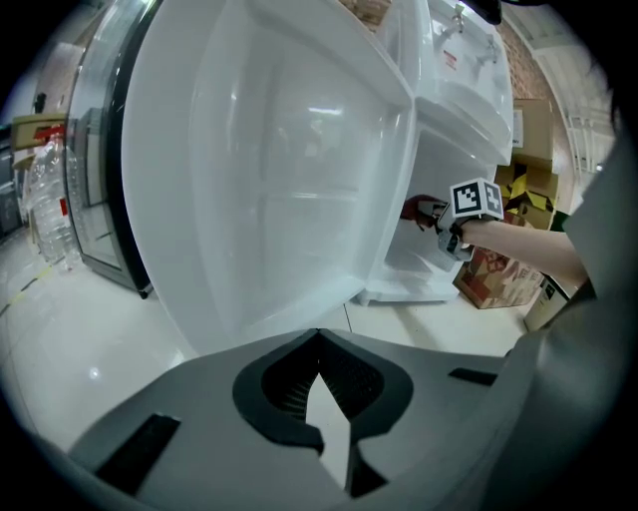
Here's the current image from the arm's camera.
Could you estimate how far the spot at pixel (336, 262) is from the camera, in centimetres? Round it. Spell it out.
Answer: twenty-four centimetres
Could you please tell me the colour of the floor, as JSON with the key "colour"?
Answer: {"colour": "white"}
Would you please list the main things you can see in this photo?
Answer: I can see a white basin with taps, a large white panel, clear plastic bottles, cardboard boxes, a person's arm and a cube with black-and-white markers.
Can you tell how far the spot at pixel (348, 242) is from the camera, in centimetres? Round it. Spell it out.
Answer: twenty-four centimetres
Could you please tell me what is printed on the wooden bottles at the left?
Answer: The bottles at the left are actually clear plastic rather than wooden, and I can't make out any print on them.
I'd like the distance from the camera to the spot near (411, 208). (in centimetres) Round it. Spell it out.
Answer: thirty-six centimetres
